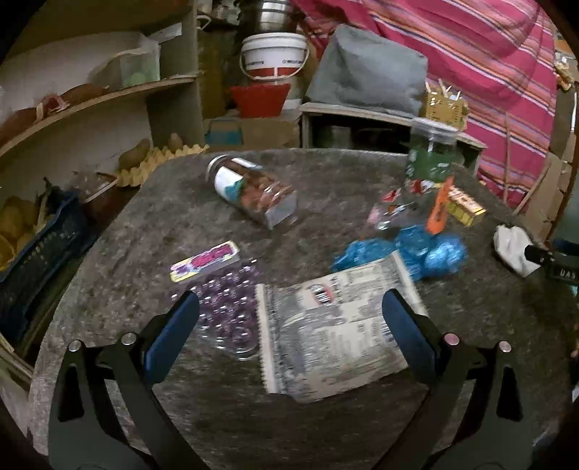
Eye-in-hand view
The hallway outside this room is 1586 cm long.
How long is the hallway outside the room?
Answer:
The hallway outside the room is 1586 cm long.
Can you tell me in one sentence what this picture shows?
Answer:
Black gripper fingers reach over a dark tabletop scattered with packets, a can lying on its side and a crumpled blue item, with cluttered shelves and a striped pink cloth behind.
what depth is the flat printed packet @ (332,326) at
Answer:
13.6 cm
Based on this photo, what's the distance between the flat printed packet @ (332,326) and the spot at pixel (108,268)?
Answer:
24.1 cm
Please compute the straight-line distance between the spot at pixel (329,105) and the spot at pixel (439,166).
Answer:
73.2 cm
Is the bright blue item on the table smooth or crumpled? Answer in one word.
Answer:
Crumpled
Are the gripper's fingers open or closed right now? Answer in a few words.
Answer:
The gripper is open.
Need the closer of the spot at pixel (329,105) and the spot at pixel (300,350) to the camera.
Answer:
the spot at pixel (300,350)
